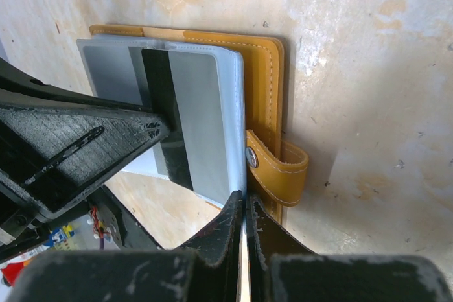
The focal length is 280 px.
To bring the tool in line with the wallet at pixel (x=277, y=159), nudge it right.
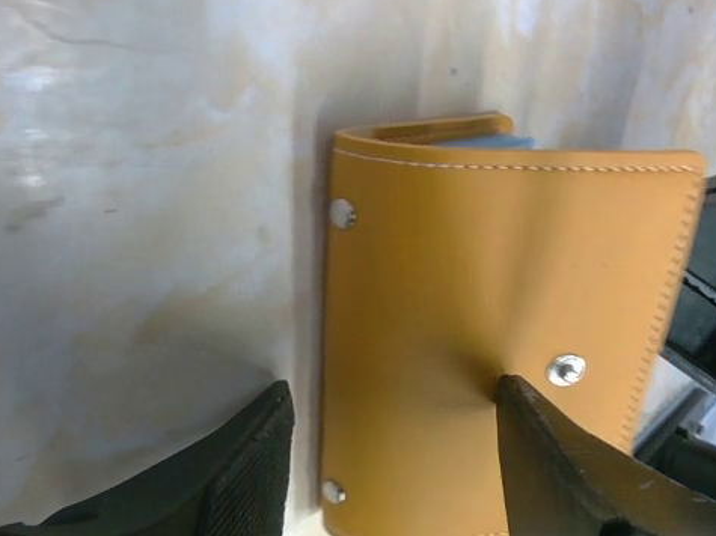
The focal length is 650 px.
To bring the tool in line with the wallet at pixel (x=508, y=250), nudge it right.
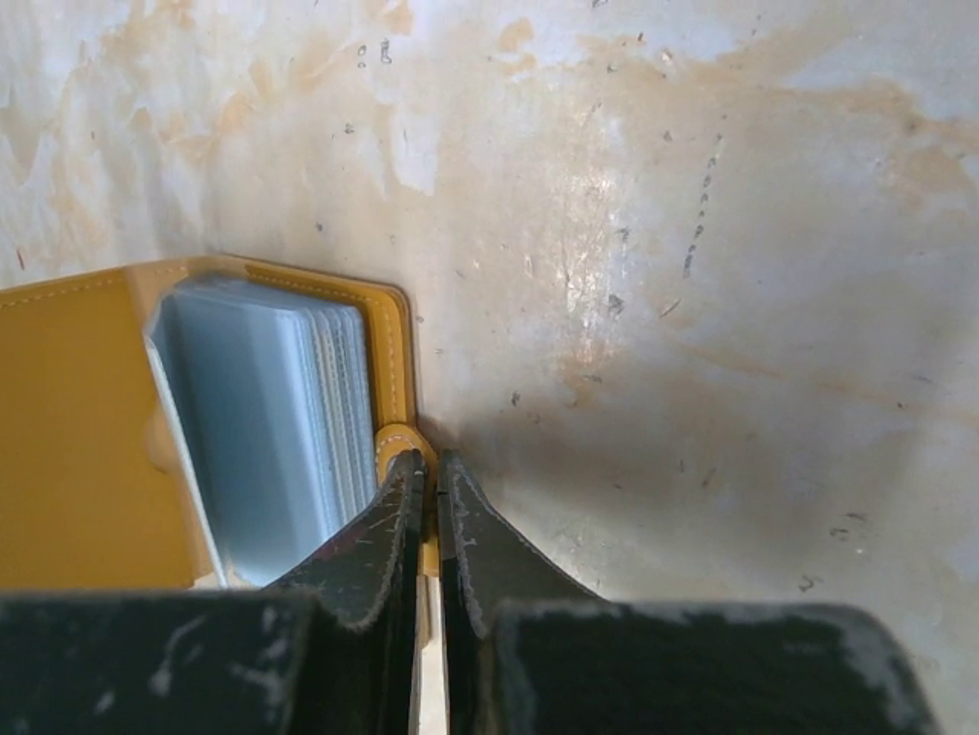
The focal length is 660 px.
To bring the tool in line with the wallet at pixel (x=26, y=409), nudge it left.
